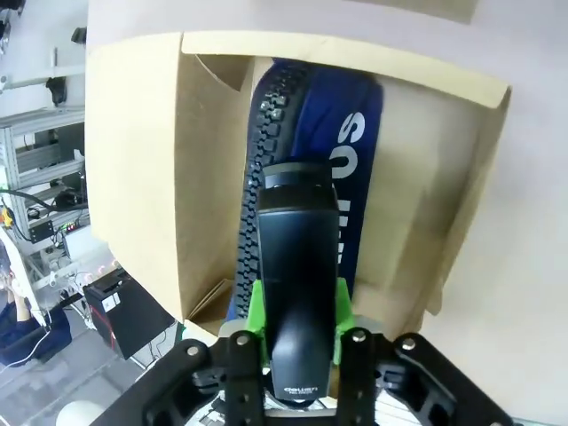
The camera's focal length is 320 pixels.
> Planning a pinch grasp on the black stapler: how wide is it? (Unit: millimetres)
~26 millimetres
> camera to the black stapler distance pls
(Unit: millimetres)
~105 millimetres
